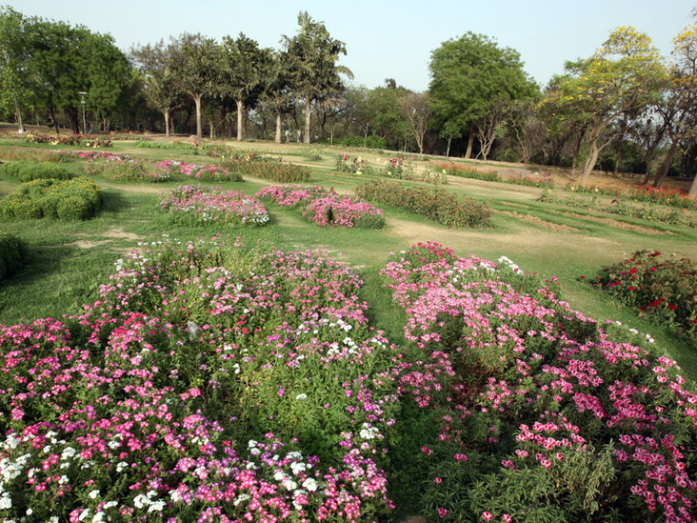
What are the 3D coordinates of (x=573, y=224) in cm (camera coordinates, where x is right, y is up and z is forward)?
(692, 114, 1251)

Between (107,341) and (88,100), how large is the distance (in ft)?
143

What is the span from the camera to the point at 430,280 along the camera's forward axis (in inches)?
244

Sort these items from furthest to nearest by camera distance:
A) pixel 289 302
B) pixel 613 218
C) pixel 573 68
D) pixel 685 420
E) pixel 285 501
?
pixel 573 68 > pixel 613 218 > pixel 289 302 > pixel 685 420 > pixel 285 501

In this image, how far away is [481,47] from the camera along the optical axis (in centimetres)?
3944

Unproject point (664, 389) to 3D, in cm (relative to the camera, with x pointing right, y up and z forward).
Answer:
(275, -111, 355)

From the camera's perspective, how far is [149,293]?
5.06 meters

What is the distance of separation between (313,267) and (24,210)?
670 cm

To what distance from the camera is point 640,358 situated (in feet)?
13.5

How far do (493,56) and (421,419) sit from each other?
43.5 meters

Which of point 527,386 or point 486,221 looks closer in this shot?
point 527,386

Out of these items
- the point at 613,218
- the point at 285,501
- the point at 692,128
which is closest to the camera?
the point at 285,501

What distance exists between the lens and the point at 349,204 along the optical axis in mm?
10719

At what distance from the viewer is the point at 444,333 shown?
4.85 meters

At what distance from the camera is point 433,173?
74.6ft

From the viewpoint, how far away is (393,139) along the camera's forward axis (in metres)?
54.3

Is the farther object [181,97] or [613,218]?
[181,97]

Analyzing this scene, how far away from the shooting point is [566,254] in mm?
9456

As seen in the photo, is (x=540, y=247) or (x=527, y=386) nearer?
(x=527, y=386)

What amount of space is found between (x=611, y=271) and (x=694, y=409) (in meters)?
4.69

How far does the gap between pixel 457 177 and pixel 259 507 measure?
2484 centimetres

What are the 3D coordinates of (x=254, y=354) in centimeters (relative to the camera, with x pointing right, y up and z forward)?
(-92, -92, 405)

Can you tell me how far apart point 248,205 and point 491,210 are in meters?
8.36
